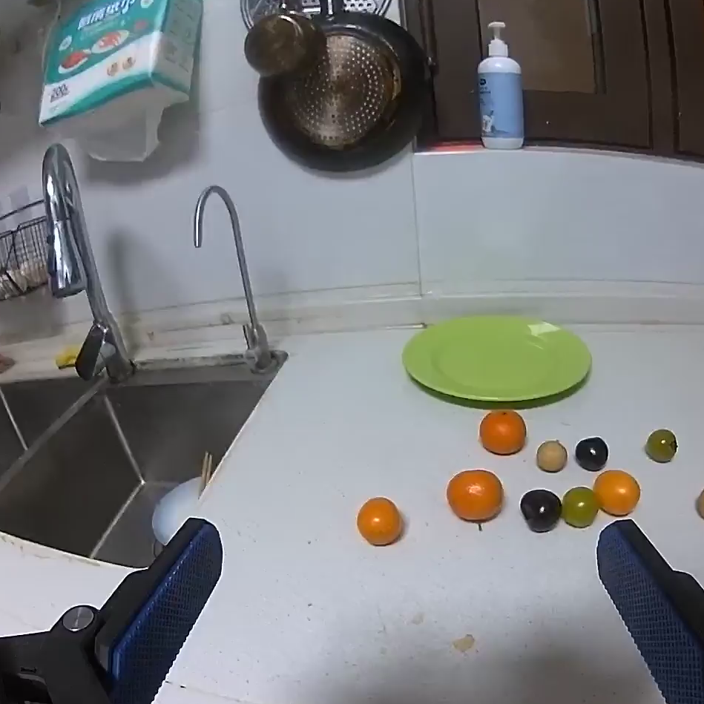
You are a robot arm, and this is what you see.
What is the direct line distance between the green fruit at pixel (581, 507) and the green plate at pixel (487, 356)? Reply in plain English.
The distance is about 27.2 cm.
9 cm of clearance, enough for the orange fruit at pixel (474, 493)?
Yes
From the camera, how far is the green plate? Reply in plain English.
Maybe 53.7 cm.
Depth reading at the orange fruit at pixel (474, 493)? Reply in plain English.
30.3 cm, roughly.
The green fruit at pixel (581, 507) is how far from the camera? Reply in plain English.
Its depth is about 29.6 cm.
